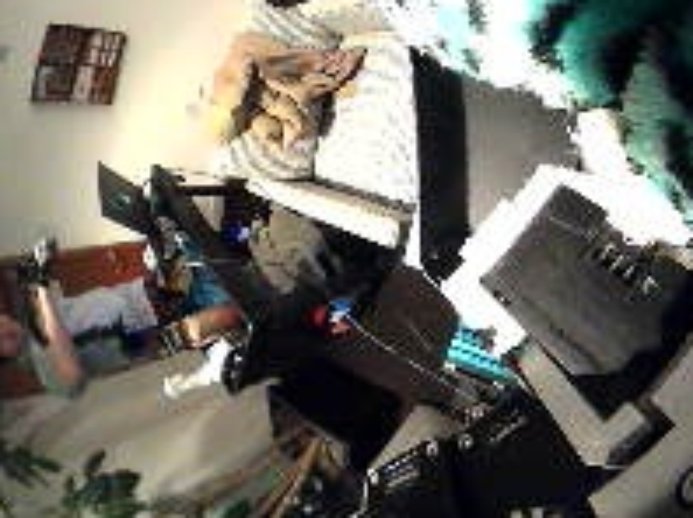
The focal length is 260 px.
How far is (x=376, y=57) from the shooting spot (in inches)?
30.34

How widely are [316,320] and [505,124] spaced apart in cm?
118.5

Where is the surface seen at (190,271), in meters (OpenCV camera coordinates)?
(-0.620, 0.066, 0.992)

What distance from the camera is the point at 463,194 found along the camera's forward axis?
394 mm

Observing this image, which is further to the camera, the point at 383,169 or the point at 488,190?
the point at 383,169

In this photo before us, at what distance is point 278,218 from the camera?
129.1cm

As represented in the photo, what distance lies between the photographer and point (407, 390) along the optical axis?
1384mm

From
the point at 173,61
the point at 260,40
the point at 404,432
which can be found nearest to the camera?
the point at 260,40

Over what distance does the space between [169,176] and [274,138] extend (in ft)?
2.206

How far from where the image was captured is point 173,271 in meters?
1.023

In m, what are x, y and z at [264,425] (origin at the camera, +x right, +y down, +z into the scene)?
(-0.658, 1.316, 1.906)

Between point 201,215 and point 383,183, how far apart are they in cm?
72.5

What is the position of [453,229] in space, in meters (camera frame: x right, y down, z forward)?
(0.176, -0.046, 0.414)

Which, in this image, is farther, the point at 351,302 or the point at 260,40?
the point at 351,302

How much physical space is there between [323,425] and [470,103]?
1.487m

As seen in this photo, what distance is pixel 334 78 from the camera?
78.7 centimetres

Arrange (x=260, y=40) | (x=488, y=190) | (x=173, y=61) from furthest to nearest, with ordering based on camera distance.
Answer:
1. (x=173, y=61)
2. (x=260, y=40)
3. (x=488, y=190)

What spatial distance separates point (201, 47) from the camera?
1.627 metres

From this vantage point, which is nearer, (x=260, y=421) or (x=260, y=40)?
(x=260, y=40)

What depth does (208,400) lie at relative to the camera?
1936mm

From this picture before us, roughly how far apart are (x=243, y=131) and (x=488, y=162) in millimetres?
760

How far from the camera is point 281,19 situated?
0.683 metres

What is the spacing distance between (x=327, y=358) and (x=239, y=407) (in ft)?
3.161
